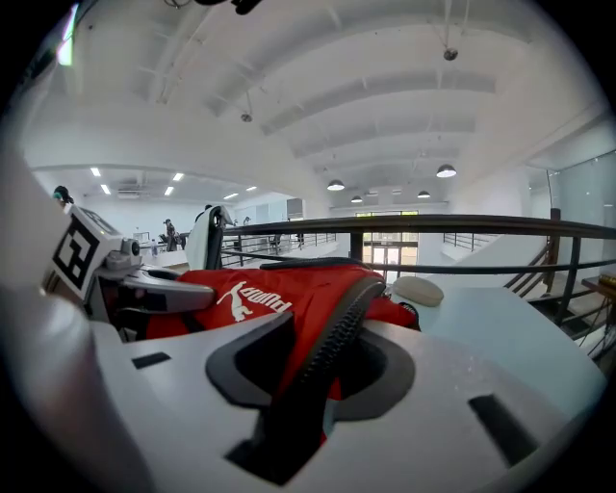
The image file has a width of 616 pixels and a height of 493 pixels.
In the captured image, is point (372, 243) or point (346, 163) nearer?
point (346, 163)

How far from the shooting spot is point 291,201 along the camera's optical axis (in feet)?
21.46

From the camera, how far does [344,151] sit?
175.38 inches

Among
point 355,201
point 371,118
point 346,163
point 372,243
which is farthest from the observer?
point 372,243

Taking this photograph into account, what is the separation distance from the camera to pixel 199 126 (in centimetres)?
210.7

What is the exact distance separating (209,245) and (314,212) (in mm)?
6094

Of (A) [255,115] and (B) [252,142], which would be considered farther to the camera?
(B) [252,142]

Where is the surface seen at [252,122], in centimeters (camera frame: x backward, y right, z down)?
(-302.2, -148.1, -314.4)

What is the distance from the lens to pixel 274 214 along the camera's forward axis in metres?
6.62

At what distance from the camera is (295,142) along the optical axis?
4.17m

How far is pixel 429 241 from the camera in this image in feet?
19.71

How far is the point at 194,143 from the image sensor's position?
2152 mm

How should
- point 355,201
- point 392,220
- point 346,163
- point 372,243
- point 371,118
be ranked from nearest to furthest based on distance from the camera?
point 392,220 → point 371,118 → point 346,163 → point 355,201 → point 372,243

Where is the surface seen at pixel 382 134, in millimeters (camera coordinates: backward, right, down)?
(-3278, 2078, -3061)

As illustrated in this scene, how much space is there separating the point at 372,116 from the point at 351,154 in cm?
176.3

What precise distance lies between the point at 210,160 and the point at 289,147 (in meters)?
2.78

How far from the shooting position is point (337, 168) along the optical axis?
5.51 metres

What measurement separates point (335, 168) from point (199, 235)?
228.88 inches

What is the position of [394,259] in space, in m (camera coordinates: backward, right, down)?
(-7.313, 4.701, 0.944)

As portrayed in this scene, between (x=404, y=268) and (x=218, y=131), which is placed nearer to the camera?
(x=404, y=268)

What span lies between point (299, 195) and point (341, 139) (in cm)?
246.4

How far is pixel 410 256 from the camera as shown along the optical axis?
6.78m

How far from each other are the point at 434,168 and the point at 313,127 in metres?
4.85
